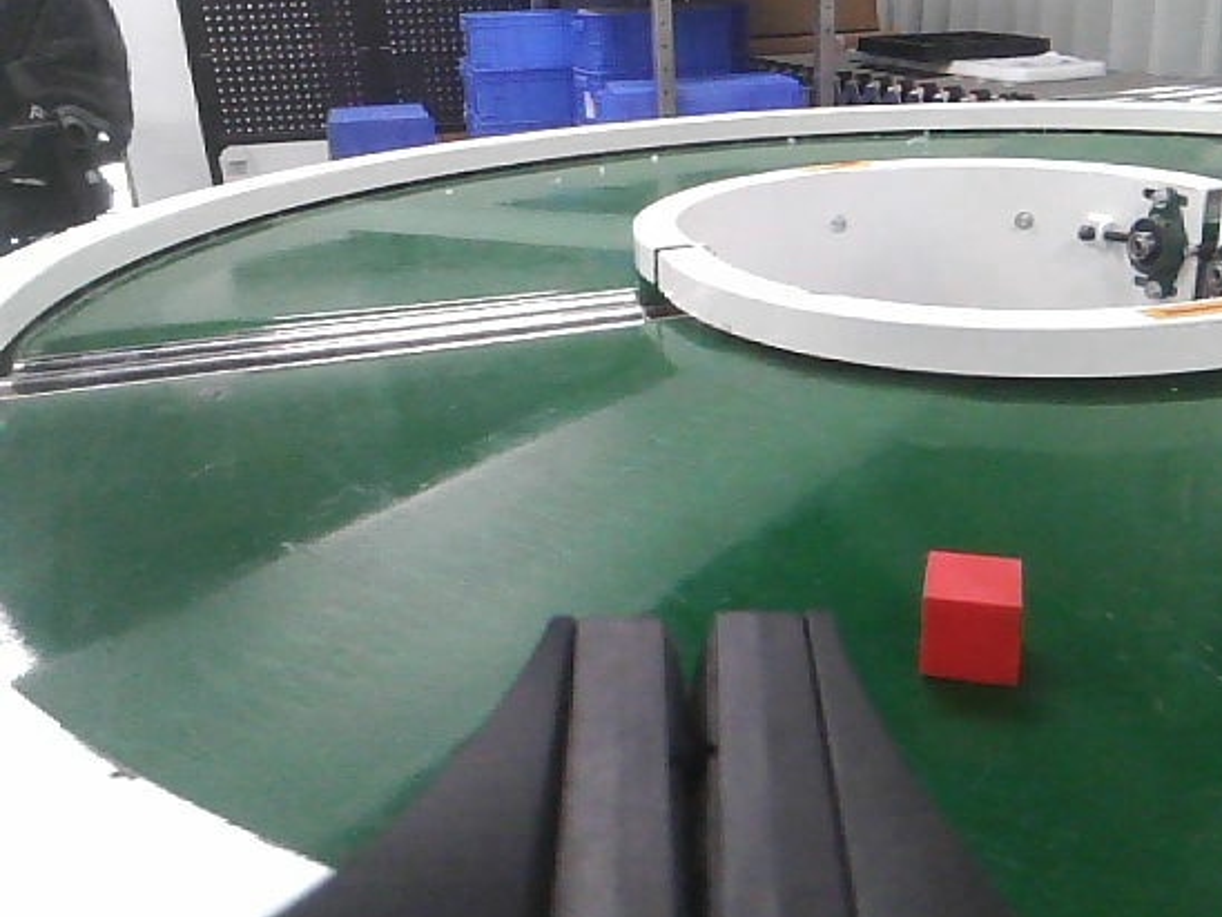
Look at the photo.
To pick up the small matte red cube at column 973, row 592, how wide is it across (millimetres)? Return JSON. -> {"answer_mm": 33}
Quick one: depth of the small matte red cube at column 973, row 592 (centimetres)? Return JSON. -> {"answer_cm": 40}
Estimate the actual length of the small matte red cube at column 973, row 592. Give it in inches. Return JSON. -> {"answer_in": 2}
